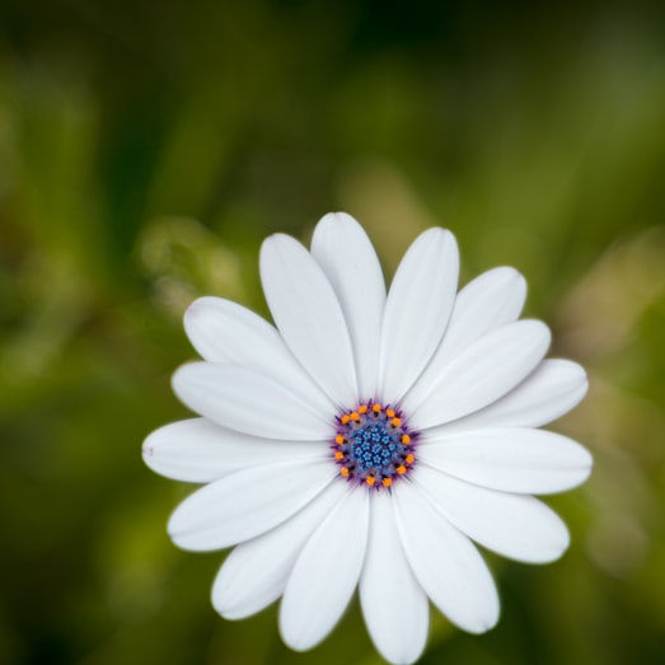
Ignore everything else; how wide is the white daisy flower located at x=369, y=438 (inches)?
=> Around 2.2 in across.
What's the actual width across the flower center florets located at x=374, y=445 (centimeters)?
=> Just about 1.2 cm.
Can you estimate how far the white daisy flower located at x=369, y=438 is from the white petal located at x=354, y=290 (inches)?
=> Roughly 0.9 in in a straight line.
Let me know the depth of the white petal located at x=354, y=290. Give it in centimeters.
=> Maybe 18.1 cm.
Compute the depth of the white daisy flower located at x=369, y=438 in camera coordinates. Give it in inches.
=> Roughly 7.6 in.
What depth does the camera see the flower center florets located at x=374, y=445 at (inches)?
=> Estimated at 7.6 in.
